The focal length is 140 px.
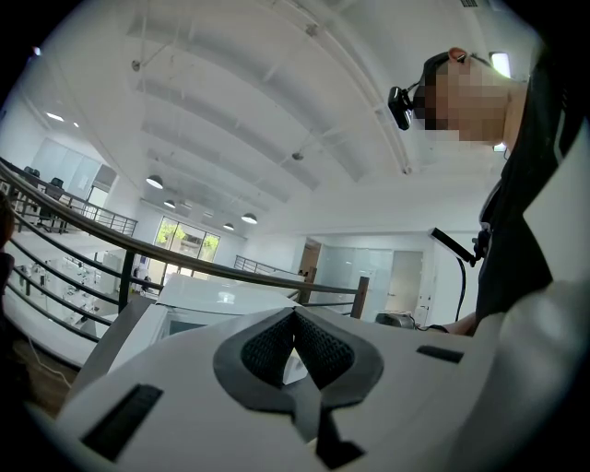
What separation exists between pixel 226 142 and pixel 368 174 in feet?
12.57

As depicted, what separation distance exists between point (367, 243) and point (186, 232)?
7783mm

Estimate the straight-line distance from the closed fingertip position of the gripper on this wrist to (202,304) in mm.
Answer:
310

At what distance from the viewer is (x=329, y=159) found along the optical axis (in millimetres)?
3081

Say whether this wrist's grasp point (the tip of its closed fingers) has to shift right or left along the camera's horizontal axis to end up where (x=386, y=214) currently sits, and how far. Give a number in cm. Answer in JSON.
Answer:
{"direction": "right", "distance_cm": 187.8}

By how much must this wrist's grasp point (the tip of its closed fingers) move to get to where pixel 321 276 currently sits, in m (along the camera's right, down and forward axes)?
(1.070, 1.531, 5.273)

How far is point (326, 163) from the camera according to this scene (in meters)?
3.27

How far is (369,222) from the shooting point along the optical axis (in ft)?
9.05

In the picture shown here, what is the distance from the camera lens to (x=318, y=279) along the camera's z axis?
209.75 inches

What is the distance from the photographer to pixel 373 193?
2.84 metres

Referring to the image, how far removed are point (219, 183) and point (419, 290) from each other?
759.3cm

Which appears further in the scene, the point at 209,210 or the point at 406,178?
the point at 209,210

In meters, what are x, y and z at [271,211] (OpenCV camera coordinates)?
(-0.966, -1.062, 5.822)

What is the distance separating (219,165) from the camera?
3.83 metres

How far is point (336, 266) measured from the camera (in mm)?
5083

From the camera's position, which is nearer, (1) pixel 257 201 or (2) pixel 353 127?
(2) pixel 353 127

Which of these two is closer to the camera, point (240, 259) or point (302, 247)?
point (302, 247)

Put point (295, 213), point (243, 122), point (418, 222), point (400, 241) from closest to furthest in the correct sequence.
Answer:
1. point (418, 222)
2. point (243, 122)
3. point (400, 241)
4. point (295, 213)

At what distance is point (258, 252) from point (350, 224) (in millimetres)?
4441

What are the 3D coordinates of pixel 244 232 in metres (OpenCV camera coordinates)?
(-2.577, -0.193, 7.029)

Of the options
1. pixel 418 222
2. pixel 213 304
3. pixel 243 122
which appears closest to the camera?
pixel 213 304

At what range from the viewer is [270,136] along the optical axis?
286.2 centimetres

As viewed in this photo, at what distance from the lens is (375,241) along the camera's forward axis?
4.06 metres

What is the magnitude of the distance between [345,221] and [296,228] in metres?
1.66

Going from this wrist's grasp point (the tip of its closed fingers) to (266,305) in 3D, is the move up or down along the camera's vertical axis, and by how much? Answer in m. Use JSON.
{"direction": "down", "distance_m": 0.180}

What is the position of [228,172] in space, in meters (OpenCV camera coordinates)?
(-2.222, -2.148, 4.202)

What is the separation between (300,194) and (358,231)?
262.4 centimetres
